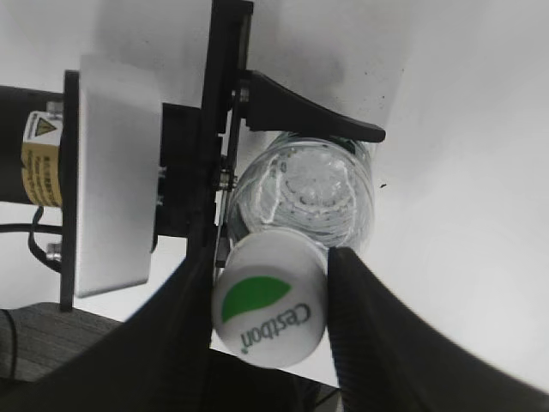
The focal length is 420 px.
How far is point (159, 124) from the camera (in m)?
0.121
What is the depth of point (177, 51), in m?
0.262
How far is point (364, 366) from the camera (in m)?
0.082
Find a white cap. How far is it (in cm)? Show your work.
Position in the image: (270, 311)
Edges: (269, 229), (269, 368)
Apparent size = 368 - 229 = 139 px
Real size ≈ 3.7 cm
Distance = focal length * real size / apparent size = 420 * 3.7 / 139 = 11.2 cm
